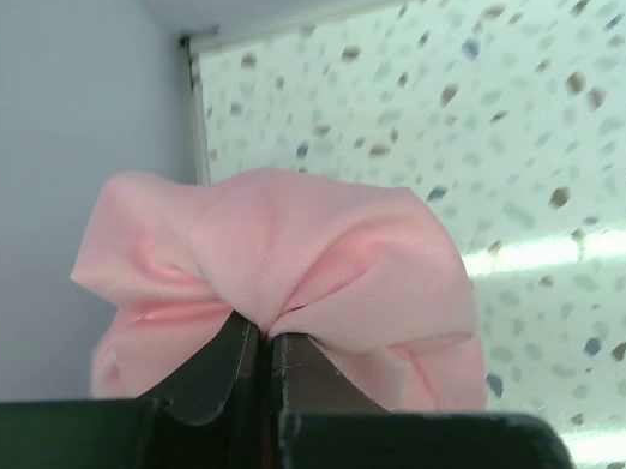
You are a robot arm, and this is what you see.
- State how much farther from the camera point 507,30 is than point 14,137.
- 18.2cm.
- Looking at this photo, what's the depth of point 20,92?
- 29.8cm.
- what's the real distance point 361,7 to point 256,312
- 48.0cm.
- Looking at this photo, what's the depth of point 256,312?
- 11.4cm.
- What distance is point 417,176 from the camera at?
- 46.8cm.
